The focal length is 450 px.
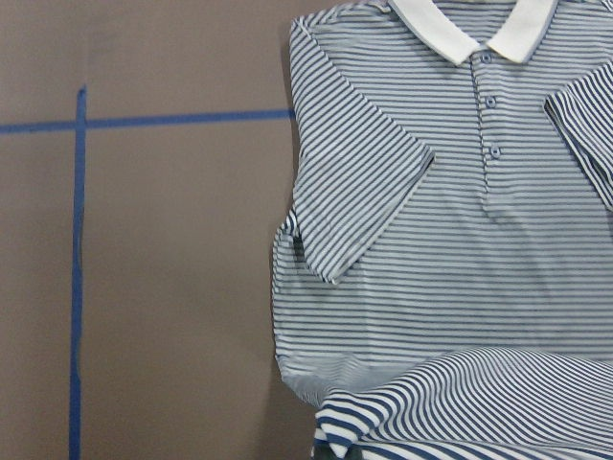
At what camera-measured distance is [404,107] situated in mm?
454

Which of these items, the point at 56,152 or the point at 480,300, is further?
the point at 56,152

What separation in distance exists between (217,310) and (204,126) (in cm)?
18.6

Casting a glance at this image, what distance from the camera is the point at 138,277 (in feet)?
1.388

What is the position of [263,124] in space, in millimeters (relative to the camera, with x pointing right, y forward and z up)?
(-44, 455, 111)

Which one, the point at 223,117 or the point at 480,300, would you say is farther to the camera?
the point at 223,117

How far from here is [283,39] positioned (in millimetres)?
476

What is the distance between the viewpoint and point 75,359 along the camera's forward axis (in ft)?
1.322

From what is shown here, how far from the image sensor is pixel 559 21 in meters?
0.481

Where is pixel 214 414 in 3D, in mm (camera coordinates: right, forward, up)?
(-83, 400, -163)

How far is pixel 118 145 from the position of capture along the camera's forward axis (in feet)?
1.475

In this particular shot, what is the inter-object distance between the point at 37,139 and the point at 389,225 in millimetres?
363

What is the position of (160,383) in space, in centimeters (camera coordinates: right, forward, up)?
(-13.4, 40.6, -13.8)

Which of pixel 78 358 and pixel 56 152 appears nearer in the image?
pixel 78 358

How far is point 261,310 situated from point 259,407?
0.284ft

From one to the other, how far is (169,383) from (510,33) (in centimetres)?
48.7

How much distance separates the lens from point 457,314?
41.0 centimetres

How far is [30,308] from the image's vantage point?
0.410m

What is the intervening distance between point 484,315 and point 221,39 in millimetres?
386

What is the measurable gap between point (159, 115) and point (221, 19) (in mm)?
127

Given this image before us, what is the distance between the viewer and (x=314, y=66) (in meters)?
0.455
